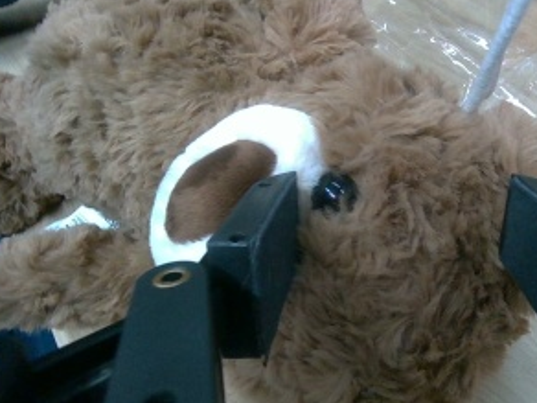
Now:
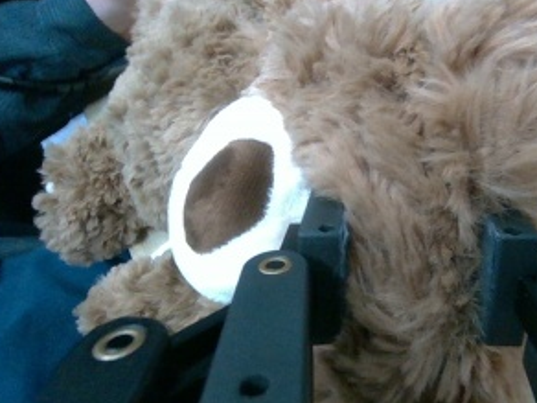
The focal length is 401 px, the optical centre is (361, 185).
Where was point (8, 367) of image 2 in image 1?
out of view
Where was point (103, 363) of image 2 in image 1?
on the gripper
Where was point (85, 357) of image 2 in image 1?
on the gripper
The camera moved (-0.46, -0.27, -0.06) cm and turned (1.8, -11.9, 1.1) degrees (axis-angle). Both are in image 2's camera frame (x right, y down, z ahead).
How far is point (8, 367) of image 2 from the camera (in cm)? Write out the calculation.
Match in image 1: out of view, so can't triangulate
Depth ≈ 22.5 cm
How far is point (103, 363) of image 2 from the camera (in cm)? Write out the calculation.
Match in image 1: it moves with the camera, so can't triangulate
Depth ≈ 5.1 cm
